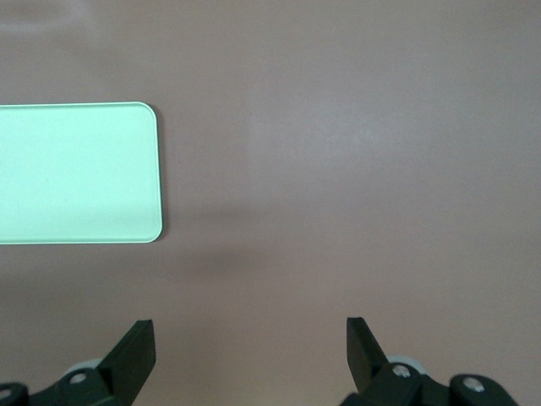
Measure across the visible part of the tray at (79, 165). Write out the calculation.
Actual size ≈ 26.8 cm
Edge pixels: (79, 104), (81, 242)
Size in the image = √((81 - 79)² + (242 - 104)²) = 138 px
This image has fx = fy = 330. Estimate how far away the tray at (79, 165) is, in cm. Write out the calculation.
Depth = focal length × actual size / size in the image = 330 × 26.8 / 138 = 64.1 cm
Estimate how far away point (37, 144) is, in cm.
62.0
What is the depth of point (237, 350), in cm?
67.0
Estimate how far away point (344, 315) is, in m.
0.652
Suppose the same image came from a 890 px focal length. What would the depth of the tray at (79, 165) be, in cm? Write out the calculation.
Depth = focal length × actual size / size in the image = 890 × 26.8 / 138 = 172.8 cm
